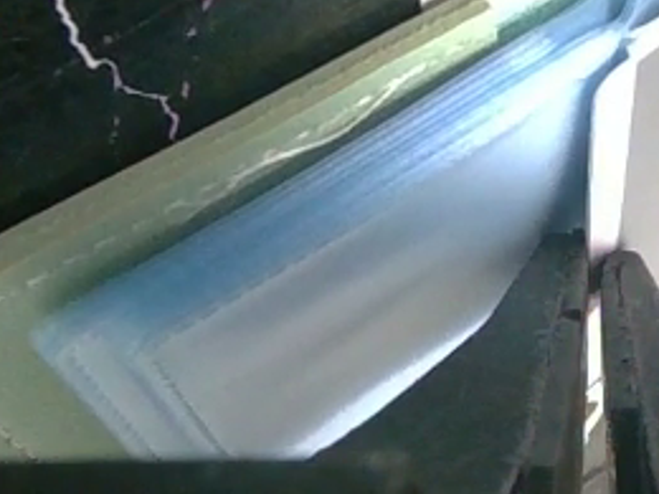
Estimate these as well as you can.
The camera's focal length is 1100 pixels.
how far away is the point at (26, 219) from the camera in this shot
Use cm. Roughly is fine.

I'd say 10cm.

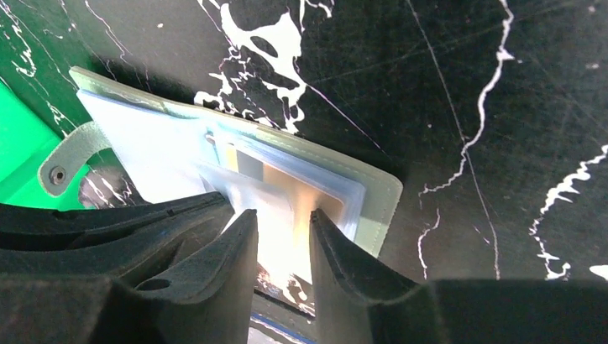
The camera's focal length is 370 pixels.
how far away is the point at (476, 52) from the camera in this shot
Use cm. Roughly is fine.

I'd say 8cm.

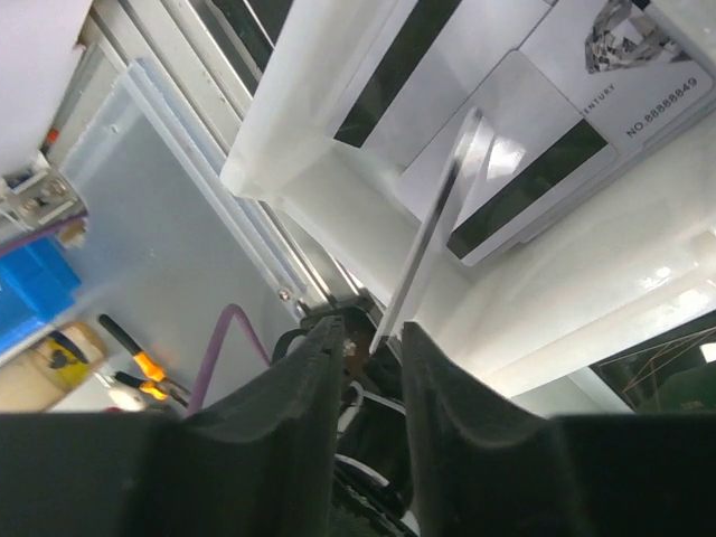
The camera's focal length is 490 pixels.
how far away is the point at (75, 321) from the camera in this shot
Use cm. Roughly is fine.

I'd say 58cm.

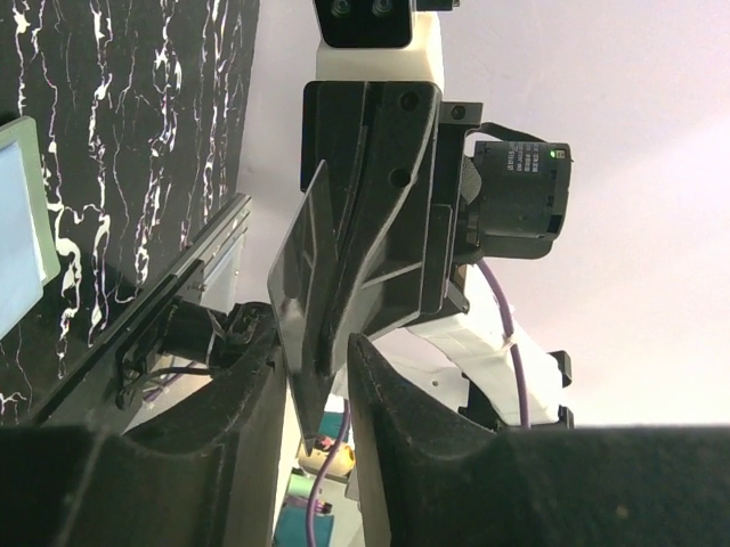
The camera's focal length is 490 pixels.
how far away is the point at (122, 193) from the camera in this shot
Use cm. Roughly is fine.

I'd say 37cm.

